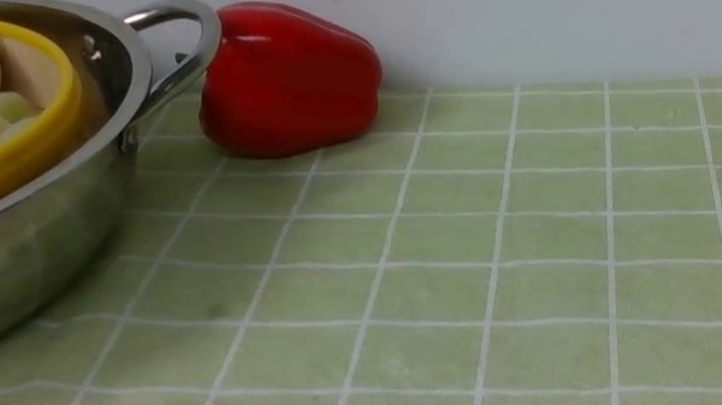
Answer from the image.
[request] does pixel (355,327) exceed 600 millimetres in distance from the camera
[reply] Nope.
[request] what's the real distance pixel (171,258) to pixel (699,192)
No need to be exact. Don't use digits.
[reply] Two hundred thirty-six millimetres.
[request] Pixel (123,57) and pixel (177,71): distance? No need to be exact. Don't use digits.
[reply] Twenty-nine millimetres.
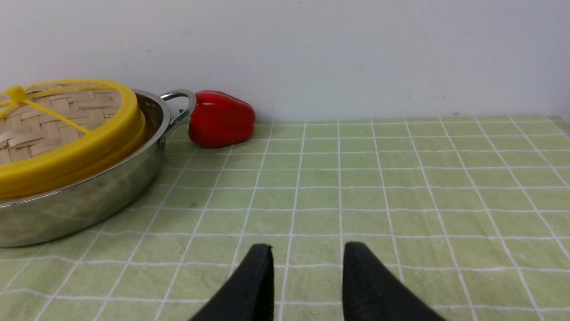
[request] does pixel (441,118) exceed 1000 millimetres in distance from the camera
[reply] Nope.
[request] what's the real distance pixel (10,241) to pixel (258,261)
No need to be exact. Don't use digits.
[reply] Three hundred seventy-five millimetres.
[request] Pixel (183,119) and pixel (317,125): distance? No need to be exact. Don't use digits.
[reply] Two hundred seven millimetres.
